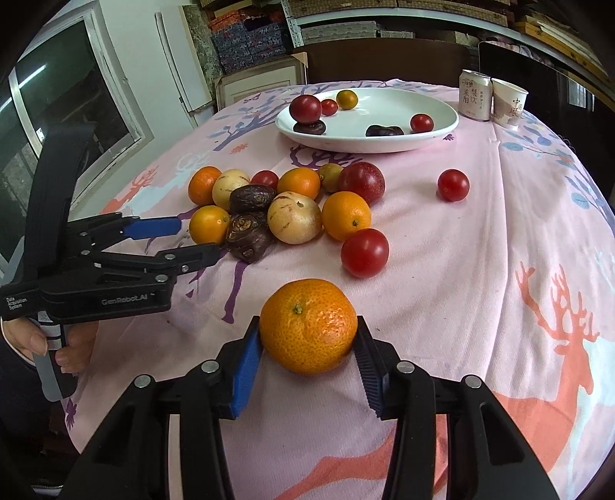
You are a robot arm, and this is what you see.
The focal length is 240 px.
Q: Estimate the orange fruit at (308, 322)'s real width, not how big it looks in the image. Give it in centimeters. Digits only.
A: 4.3
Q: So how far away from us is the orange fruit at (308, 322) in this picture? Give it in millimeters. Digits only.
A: 95
